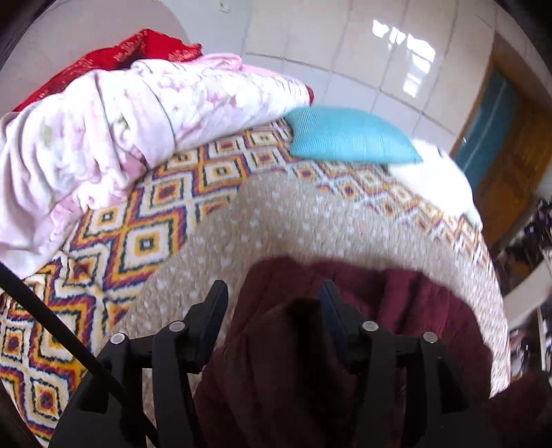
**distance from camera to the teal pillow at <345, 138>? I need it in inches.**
21.2

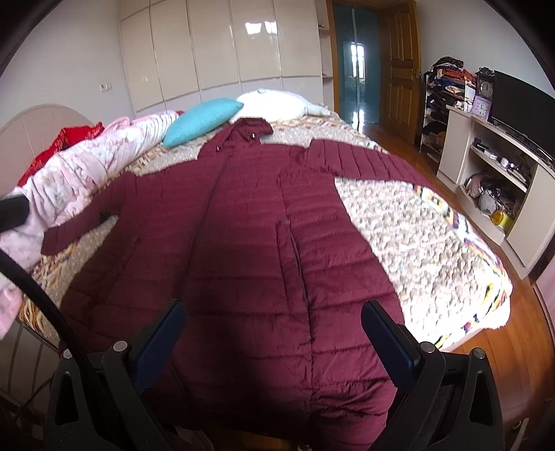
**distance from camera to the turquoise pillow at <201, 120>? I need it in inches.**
34.1

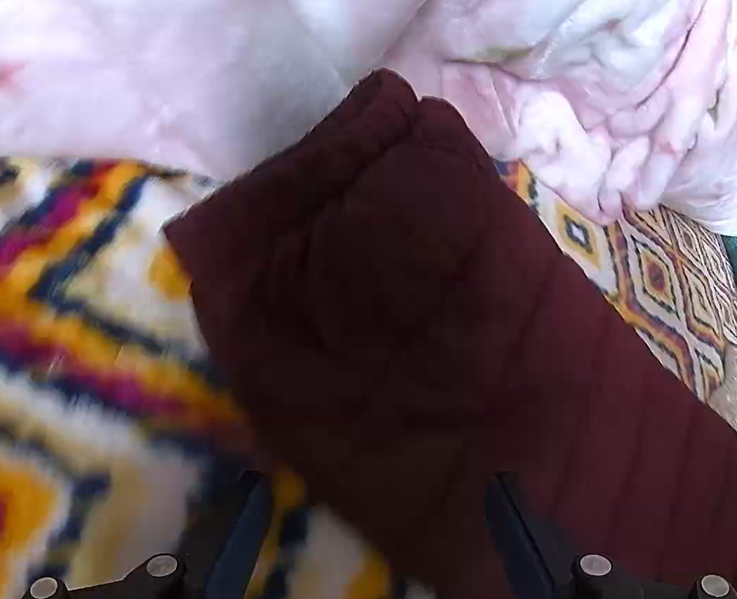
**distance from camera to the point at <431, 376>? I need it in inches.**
5.3

